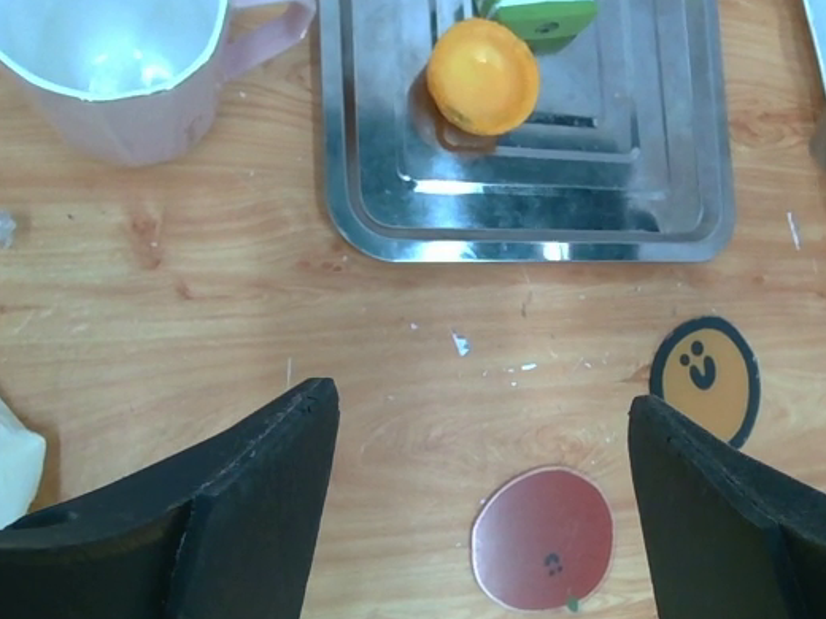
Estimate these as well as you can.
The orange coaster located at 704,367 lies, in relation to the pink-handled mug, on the right side of it in the image.
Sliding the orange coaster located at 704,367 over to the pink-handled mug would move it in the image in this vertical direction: up.
